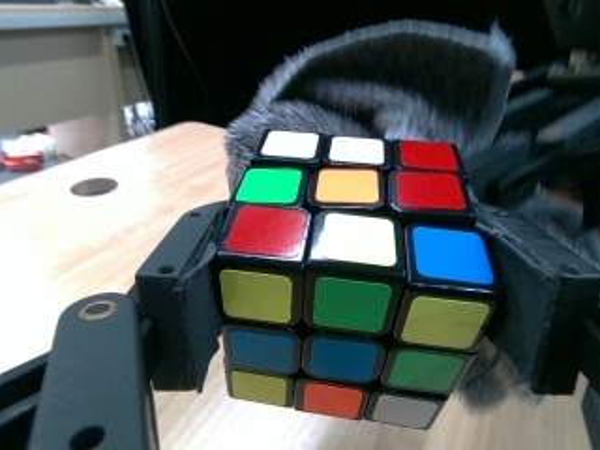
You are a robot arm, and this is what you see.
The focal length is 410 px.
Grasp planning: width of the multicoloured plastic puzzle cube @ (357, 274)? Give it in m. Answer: Around 0.06 meters, I'd say.
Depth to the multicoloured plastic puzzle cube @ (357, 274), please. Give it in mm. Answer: Depth: 79 millimeters.
